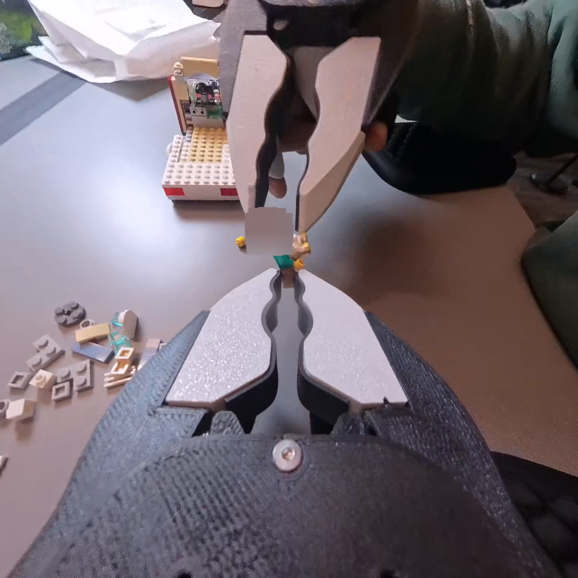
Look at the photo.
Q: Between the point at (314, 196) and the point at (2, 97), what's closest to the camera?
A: The point at (314, 196)
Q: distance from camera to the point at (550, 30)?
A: 22.3 cm
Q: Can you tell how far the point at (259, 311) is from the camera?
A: 9.5 cm
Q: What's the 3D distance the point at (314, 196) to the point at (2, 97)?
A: 44.4 cm
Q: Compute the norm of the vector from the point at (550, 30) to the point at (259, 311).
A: 37.5 cm
